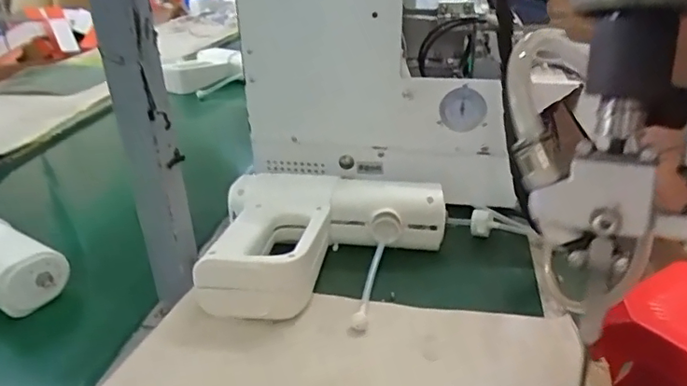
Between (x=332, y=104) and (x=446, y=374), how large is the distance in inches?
11.78

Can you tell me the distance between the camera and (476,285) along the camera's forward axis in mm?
472

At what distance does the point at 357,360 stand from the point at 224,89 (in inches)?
32.41

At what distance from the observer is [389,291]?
1.525 ft

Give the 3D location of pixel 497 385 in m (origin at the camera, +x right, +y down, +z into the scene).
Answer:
(0.105, 0.132, 0.366)

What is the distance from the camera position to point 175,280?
45.0cm

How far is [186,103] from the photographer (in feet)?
3.448

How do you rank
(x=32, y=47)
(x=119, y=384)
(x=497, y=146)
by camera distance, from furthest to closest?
(x=32, y=47), (x=497, y=146), (x=119, y=384)

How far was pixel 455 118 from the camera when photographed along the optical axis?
54.2cm

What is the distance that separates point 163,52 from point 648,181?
1496 millimetres

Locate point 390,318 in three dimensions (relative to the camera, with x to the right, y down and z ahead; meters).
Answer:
(0.037, 0.100, 0.427)

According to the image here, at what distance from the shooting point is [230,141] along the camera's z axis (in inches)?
49.41

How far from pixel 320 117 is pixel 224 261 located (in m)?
0.219

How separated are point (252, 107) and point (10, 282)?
0.895ft

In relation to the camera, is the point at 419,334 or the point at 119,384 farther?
the point at 419,334

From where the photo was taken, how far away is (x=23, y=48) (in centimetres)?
186.6

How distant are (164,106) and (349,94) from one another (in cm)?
58.8

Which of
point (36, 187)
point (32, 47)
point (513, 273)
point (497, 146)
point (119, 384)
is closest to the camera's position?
point (119, 384)

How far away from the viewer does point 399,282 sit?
0.477m

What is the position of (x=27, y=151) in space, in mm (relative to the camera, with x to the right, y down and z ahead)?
(-483, -64, 821)

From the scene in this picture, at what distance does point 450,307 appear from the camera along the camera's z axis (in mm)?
441

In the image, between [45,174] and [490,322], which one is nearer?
[490,322]

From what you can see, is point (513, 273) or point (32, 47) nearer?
point (513, 273)
